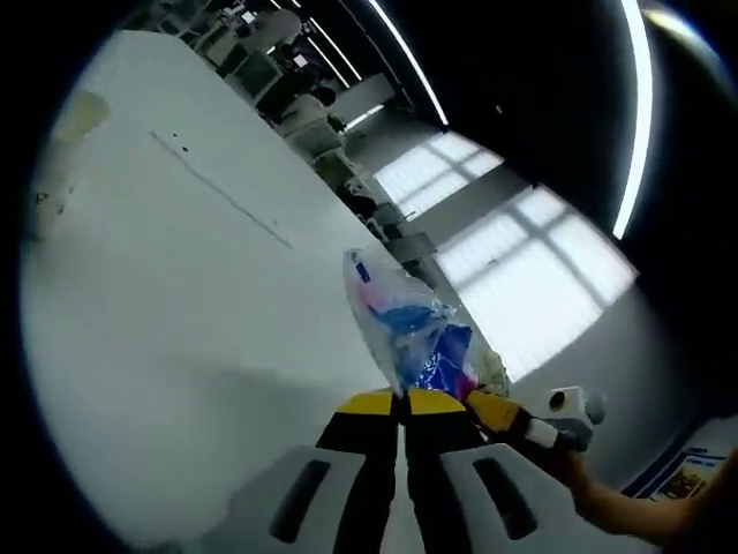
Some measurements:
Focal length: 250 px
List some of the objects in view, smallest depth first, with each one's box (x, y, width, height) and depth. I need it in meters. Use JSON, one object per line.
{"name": "yellow object", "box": [408, 389, 58, 26], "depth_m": 0.090}
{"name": "yellow object", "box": [337, 388, 56, 27], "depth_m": 0.095}
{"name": "yellow object", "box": [466, 391, 55, 41], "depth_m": 0.167}

